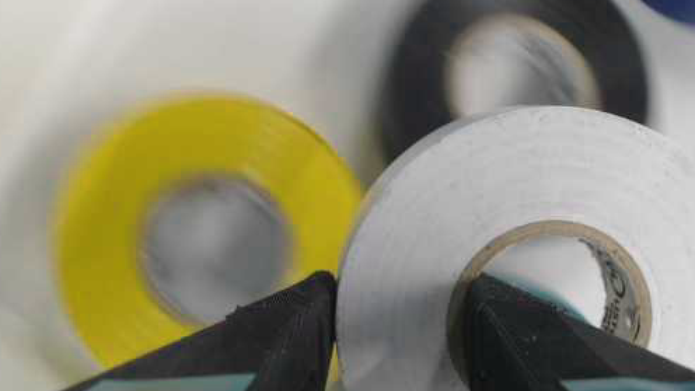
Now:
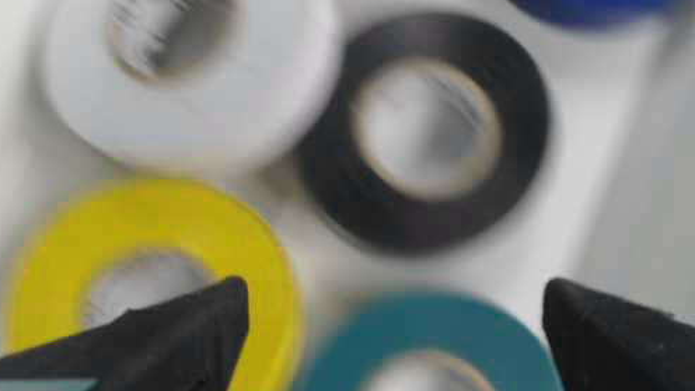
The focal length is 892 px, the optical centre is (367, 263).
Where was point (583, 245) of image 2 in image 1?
hidden
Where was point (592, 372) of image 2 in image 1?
on the gripper
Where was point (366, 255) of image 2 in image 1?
hidden
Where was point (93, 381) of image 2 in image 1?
on the gripper
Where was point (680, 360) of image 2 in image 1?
on the gripper
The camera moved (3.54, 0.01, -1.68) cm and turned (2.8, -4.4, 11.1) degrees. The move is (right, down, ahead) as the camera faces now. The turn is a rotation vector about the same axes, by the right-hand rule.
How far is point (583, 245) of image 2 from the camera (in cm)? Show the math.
Match in image 1: hidden, so can't triangulate
Depth by eye ≈ 25.6 cm
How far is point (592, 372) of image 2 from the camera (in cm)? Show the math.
Match in image 1: it moves with the camera, so can't triangulate
Depth by eye ≈ 13.3 cm
